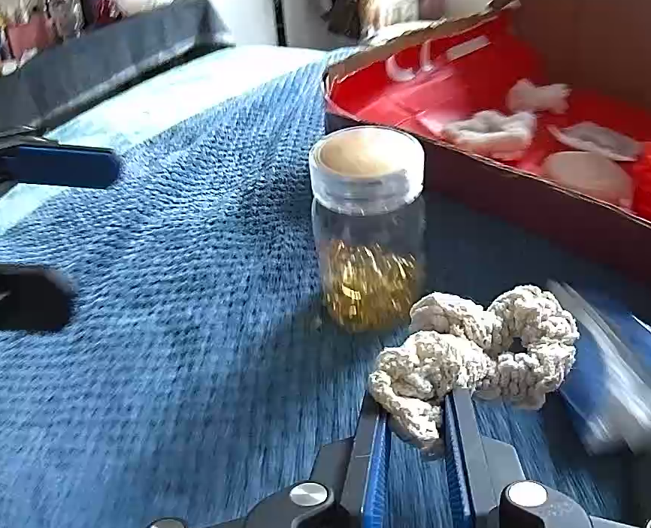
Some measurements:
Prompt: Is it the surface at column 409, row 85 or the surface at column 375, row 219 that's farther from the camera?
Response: The surface at column 409, row 85.

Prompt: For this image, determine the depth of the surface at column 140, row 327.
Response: 8.7 in.

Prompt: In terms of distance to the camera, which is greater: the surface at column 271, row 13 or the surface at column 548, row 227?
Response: The surface at column 271, row 13.

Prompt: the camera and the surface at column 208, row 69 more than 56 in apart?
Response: No.

